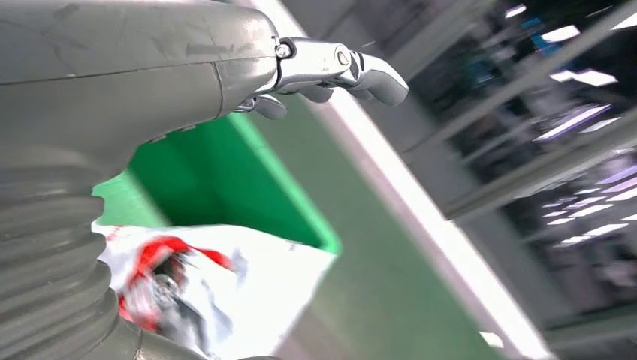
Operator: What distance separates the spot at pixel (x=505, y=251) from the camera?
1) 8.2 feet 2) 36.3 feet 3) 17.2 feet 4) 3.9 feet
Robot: 1
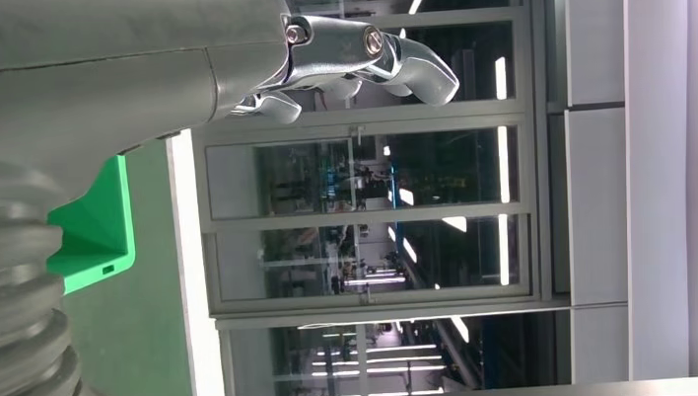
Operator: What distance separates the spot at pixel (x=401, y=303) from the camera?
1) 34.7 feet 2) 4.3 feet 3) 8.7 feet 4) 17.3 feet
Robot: 3
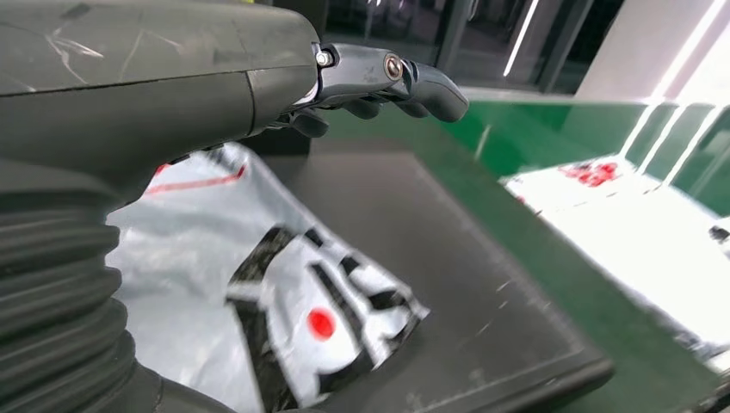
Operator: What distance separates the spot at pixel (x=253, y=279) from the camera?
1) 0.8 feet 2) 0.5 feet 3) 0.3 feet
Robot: 1
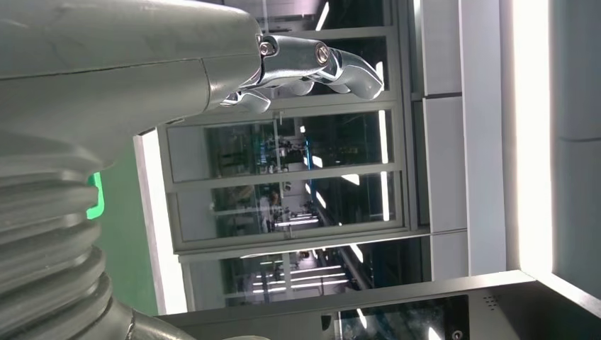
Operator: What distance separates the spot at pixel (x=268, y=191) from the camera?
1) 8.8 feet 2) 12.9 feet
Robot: 1
